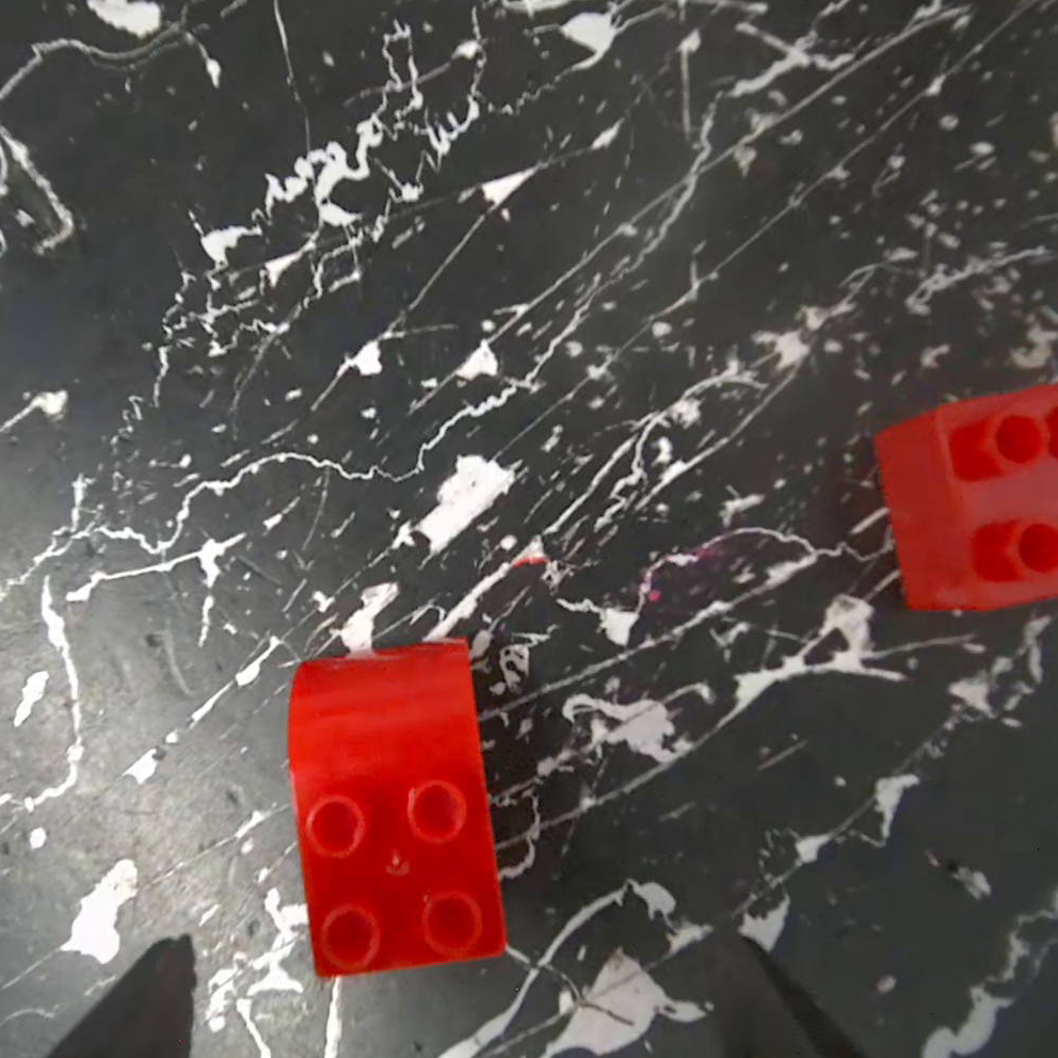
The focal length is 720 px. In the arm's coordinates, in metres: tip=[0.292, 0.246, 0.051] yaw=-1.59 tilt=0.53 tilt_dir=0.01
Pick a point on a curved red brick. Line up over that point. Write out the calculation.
Curved red brick: pixel (397, 817)
Going straight down, the gripper lands at: (461, 979)
Offset right in the image: about -0.009 m
Offset up in the image: about 0.020 m
Image right, in the arm's axes = (cos(yaw), sin(yaw)) = (cos(-1.59), sin(-1.59)) = (-0.019, -1.000)
Image up, in the arm's axes = (-sin(yaw), cos(yaw)) = (1.000, -0.019)
Move = offset right * image right + offset up * image up = -0.009 * (-0.019, -1.000) + 0.020 * (1.000, -0.019) = (0.020, 0.009) m
Goal = tip + move = (0.292, 0.246) + (0.020, 0.009) = (0.312, 0.255) m
Length of the move = sqrt(0.020^2 + 0.009^2) = 0.022 m
Lined up to begin with (within 0.02 m)? 0.022 >= 0.02, so no
